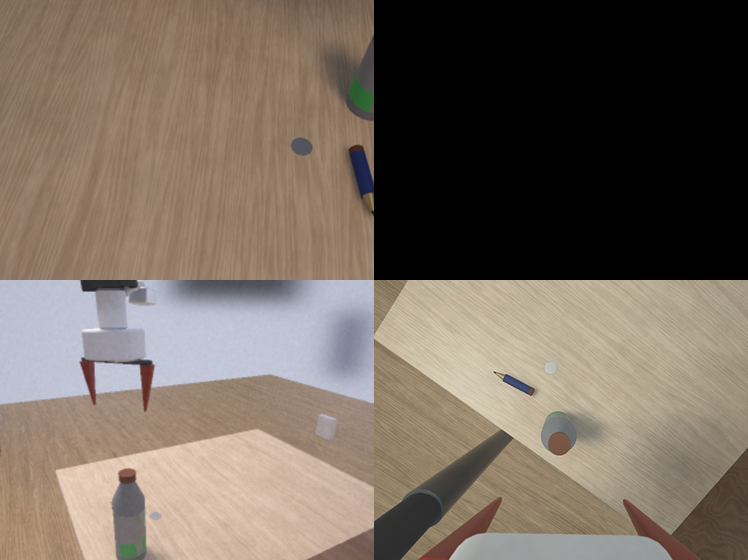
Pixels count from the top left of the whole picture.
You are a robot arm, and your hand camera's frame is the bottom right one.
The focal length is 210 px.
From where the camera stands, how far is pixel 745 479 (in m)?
0.480

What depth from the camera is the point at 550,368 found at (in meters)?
0.423

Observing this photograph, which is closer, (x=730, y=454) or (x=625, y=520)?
(x=730, y=454)

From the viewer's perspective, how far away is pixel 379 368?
4.325 ft

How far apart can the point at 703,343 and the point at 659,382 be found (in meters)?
0.117

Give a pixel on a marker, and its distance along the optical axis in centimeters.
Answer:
[516, 383], 41.1 centimeters

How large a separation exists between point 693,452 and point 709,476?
69mm

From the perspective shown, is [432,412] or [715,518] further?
[432,412]

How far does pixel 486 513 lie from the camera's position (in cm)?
13.1

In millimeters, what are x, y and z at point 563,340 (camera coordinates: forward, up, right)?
(418, 160, 5)

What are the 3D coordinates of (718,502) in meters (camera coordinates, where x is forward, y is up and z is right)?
(0.498, -0.201, 0.380)

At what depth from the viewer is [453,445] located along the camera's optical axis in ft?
4.589

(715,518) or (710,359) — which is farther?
(715,518)

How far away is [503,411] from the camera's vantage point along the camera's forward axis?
1.426ft

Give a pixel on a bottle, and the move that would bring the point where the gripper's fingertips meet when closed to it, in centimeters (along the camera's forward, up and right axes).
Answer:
(558, 438), offset (11.4, 3.7, -0.4)

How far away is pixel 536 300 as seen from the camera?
1.334 ft

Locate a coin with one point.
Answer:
[550,368]

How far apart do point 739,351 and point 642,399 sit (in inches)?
8.77

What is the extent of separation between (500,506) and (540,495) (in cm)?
29.8

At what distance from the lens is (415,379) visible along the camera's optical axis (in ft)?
4.374
